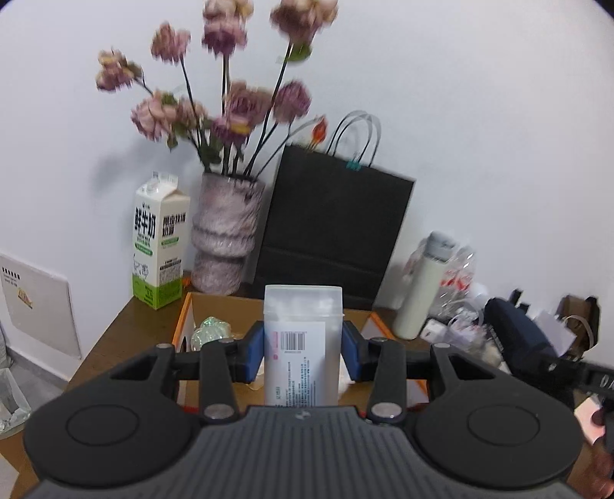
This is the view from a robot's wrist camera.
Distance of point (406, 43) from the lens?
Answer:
501 mm.
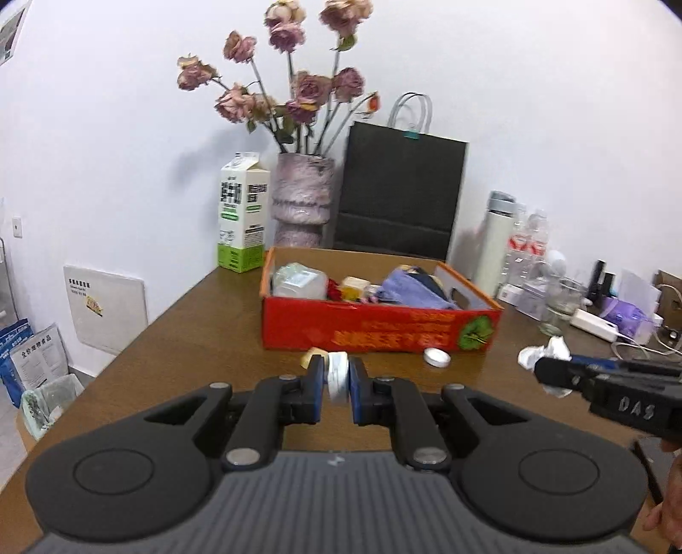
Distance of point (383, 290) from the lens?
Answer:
493 mm.
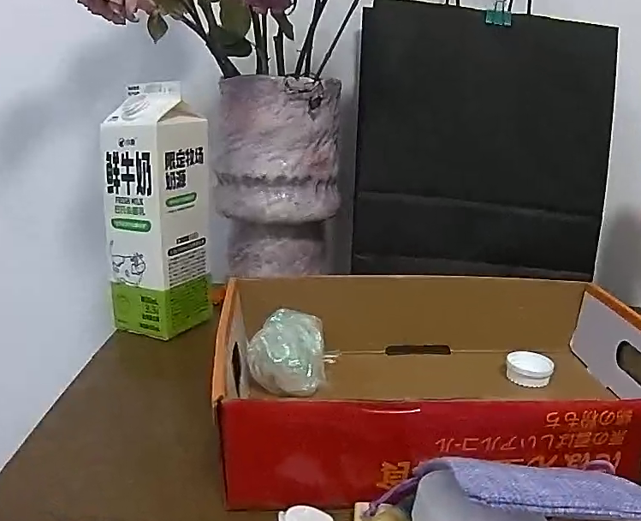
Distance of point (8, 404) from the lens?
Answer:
849 mm.
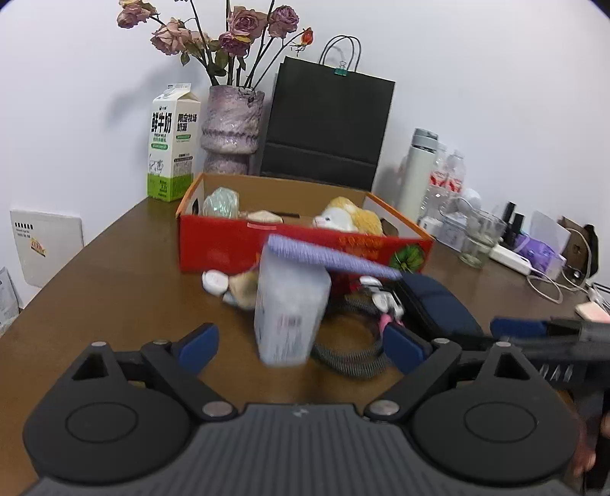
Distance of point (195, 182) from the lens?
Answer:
393 mm.
